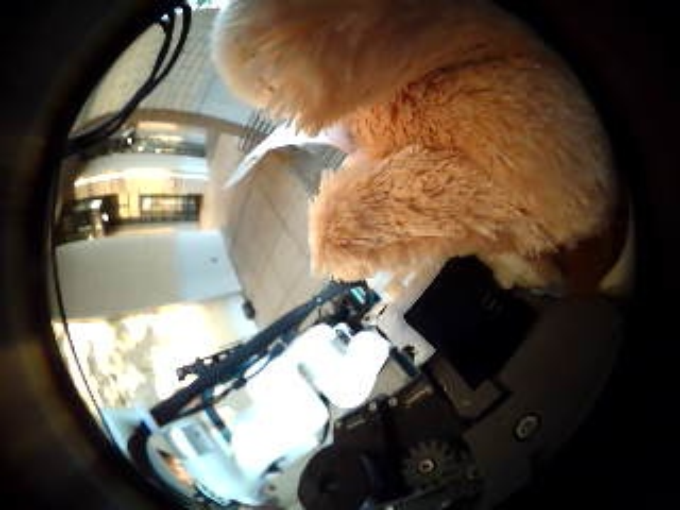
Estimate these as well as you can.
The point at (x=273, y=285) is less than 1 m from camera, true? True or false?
False.
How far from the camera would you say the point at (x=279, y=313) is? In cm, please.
227.1 cm.
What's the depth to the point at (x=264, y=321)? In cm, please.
260.1 cm.
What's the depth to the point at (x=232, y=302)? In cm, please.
285.7 cm.
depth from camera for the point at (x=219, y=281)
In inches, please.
115.6 in.
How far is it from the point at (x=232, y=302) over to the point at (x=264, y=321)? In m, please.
0.915 m.
